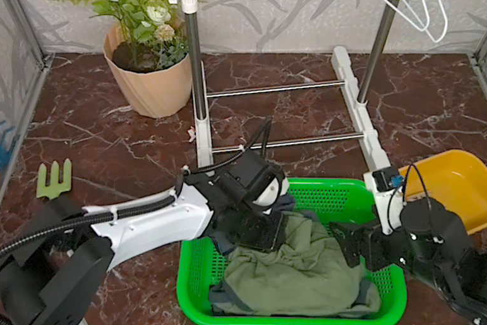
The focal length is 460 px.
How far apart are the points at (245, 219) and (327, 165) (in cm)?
34.7
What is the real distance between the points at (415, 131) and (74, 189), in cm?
77.2
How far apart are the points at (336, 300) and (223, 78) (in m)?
0.607
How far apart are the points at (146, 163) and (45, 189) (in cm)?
21.2
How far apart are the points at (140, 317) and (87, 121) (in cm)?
46.8
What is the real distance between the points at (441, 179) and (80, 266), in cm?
77.3
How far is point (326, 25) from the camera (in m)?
1.207
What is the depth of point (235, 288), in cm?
77.9
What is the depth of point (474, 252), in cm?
57.8
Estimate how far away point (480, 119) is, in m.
1.101
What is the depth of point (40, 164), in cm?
102.5
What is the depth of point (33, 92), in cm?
121.3
